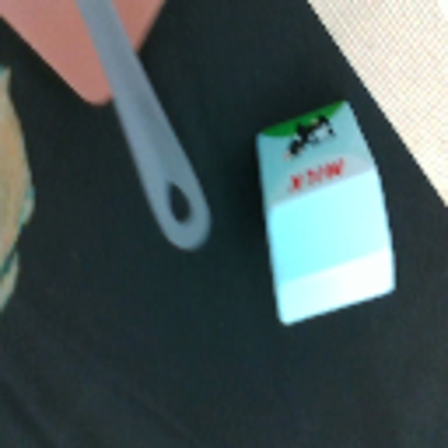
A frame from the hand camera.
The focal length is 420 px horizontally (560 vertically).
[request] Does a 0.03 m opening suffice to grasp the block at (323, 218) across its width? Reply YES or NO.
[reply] NO
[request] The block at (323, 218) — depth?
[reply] The block at (323, 218) sits 19.5 cm from the camera.
